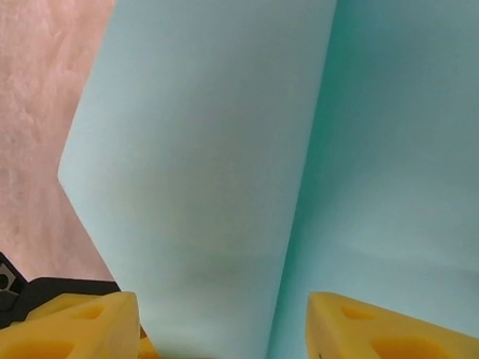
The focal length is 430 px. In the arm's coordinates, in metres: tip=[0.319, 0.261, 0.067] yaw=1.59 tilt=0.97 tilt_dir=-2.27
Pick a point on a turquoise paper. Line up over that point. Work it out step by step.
Turquoise paper: at (430, 218)
Where the gripper would land: (357, 281)
Gap right in the picture ≈ 0.023 m
Gap up in the picture ≈ 0.020 m
Picture right, in the arm's axes = (cos(yaw), sin(yaw)) = (cos(1.59), sin(1.59)) = (-0.019, 1.000)
Picture up, in the arm's axes = (-sin(yaw), cos(yaw)) = (-1.000, -0.019)
Move = gap right * picture right + gap up * picture up = 0.023 * (-0.019, 1.000) + 0.020 * (-1.000, -0.019) = (-0.020, 0.023) m
Goal = tip + move = (0.319, 0.261) + (-0.020, 0.023) = (0.299, 0.284) m
Length of the move = sqrt((-0.020)^2 + 0.023^2) = 0.030 m
Lined up to begin with (within 0.02 m)? 0.030 >= 0.02, so no
